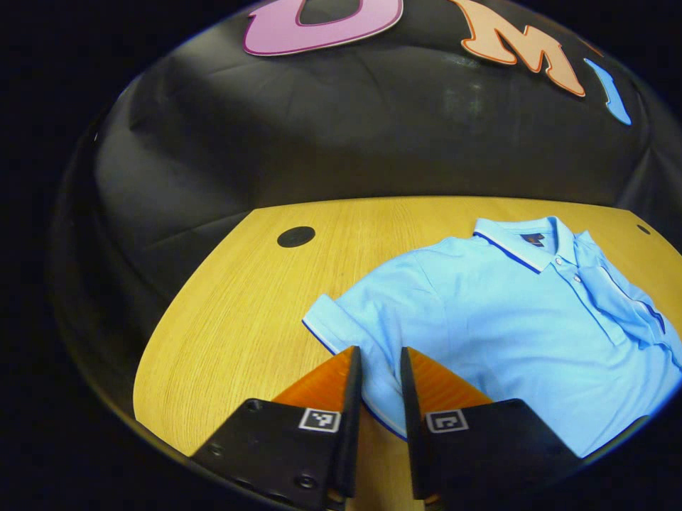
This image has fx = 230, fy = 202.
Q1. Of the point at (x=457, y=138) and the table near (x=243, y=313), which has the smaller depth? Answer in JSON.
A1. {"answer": "table near (x=243, y=313)"}

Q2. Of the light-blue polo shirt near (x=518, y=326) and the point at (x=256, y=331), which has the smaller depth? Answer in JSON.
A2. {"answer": "light-blue polo shirt near (x=518, y=326)"}

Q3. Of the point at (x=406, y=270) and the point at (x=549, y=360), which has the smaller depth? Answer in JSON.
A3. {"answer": "point at (x=549, y=360)"}

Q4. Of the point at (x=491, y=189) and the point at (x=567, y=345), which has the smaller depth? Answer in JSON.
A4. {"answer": "point at (x=567, y=345)"}

